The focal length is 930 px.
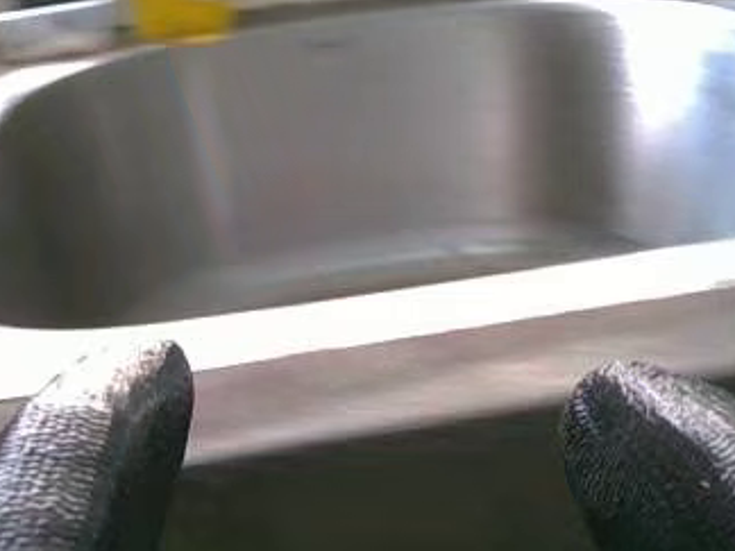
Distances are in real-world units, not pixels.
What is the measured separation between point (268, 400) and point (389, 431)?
30 mm

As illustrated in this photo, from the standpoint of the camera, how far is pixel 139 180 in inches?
24.41

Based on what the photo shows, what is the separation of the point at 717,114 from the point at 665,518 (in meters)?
0.541

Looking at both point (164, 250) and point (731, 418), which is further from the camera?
point (164, 250)

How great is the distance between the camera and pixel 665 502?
3.20 inches

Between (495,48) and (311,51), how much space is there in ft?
0.425

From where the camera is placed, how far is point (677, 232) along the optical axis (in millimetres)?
619

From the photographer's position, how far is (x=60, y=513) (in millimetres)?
64

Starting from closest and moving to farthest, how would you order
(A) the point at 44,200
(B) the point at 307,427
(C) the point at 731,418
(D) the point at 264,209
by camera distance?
(C) the point at 731,418
(B) the point at 307,427
(A) the point at 44,200
(D) the point at 264,209

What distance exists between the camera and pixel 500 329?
0.217 metres

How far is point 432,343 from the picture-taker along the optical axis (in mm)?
214

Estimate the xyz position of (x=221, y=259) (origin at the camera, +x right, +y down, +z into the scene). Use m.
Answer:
(-0.107, -0.011, 0.676)

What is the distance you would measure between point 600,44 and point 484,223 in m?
0.153

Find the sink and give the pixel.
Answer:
(332, 189)

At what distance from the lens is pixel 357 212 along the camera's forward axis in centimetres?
69.7

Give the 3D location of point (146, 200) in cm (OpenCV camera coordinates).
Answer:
(-15.1, -5.1, 62.6)

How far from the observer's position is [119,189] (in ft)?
1.986

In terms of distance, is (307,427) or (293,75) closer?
(307,427)
